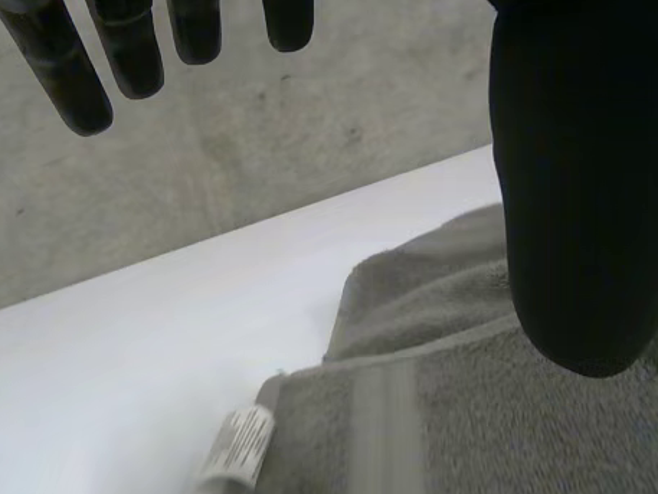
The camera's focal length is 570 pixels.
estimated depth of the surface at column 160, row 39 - 63.3 cm
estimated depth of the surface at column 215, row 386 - 42.9 cm
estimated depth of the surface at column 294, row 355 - 45.9 cm
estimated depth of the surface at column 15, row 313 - 60.9 cm
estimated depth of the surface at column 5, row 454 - 38.5 cm
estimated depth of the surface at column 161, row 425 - 39.2 cm
